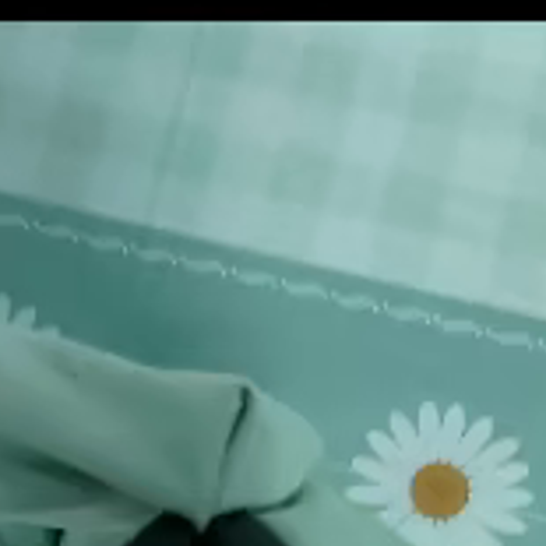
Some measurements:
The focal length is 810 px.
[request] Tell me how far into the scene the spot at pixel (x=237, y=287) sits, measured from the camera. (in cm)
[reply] 55.7 cm.
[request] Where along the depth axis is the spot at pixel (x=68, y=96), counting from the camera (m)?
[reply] 0.574 m.
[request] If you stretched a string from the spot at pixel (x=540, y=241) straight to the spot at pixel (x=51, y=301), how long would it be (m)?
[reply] 0.337 m.
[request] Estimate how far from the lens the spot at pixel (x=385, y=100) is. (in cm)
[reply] 59.0 cm.
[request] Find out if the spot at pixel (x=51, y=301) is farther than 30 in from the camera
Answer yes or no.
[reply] No.
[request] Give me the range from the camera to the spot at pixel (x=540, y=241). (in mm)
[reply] 577 mm.
